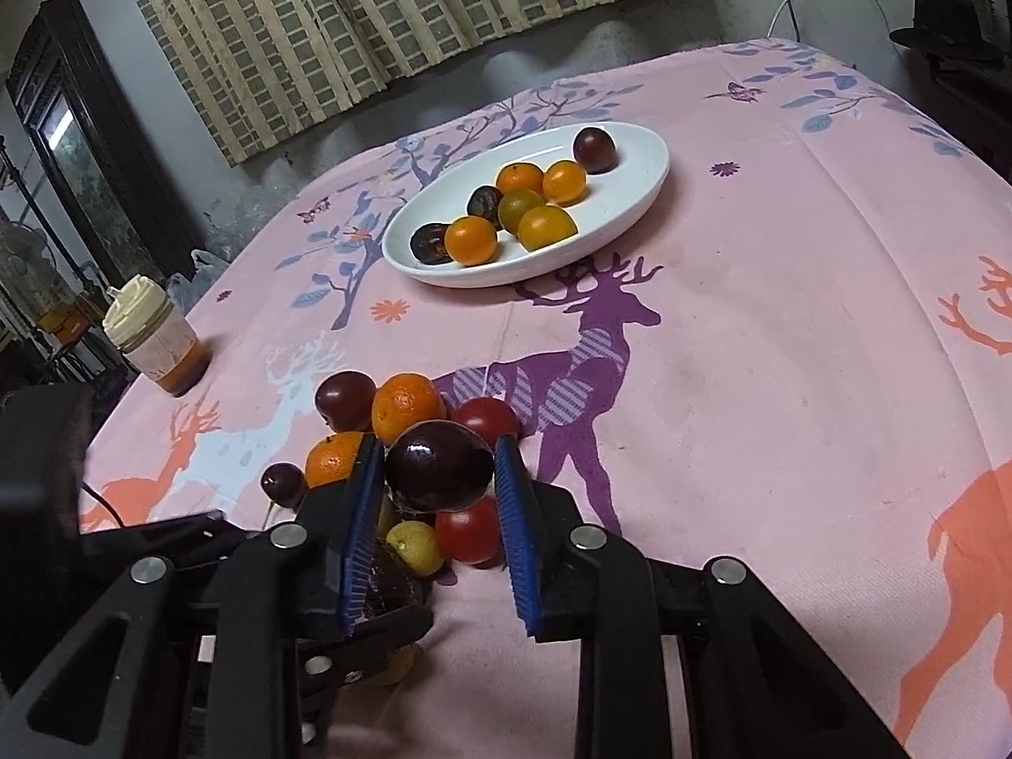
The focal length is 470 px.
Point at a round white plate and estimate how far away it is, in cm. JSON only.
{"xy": [618, 185], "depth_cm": 36.3}
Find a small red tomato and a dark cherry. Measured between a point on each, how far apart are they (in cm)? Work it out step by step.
Small red tomato: at (490, 417), depth ≈ 21.9 cm
Dark cherry: at (285, 486), depth ≈ 24.9 cm
Difference across the image ≈ 12.2 cm
Depth difference = 24.9 − 21.9 = 3.0 cm
Total distance = √(difference across the image² + depth difference²) = √(12.2² + 3.0²) = 12.6 cm
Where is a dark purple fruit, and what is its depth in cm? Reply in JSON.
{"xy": [592, 147], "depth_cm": 37.9}
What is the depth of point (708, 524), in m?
0.147
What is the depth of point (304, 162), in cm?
136.1
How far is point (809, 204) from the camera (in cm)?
23.3
